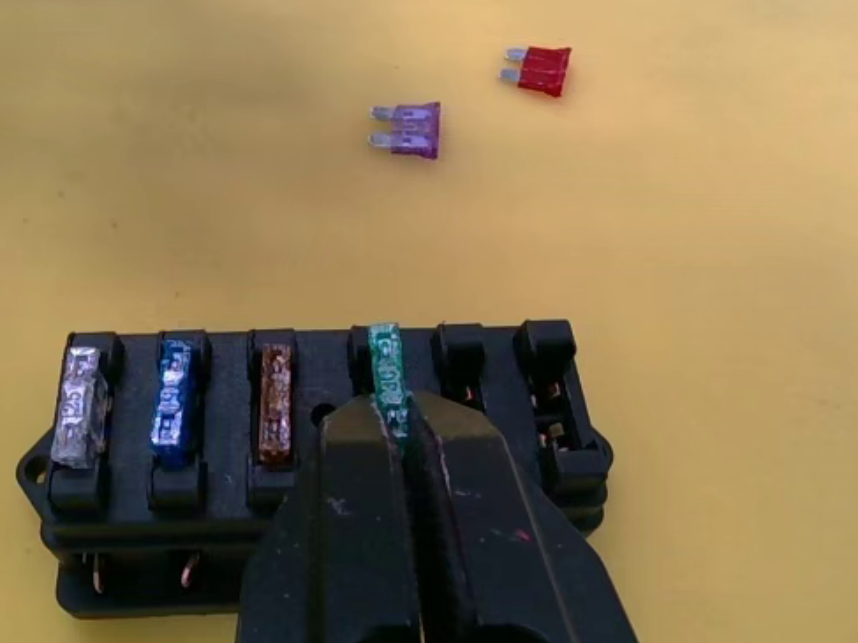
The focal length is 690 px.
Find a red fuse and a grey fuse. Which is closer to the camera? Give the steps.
Red fuse: pixel (541, 73), depth: about 19.6 cm
Grey fuse: pixel (83, 393), depth: about 11.0 cm
Compare the depths: 11.0 < 19.6
Closer to the camera: grey fuse
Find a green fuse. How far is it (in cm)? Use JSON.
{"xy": [386, 346], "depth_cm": 11.5}
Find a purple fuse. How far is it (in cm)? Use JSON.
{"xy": [413, 134], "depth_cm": 18.2}
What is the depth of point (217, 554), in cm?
11.8
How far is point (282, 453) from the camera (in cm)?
10.9
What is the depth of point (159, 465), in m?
0.107
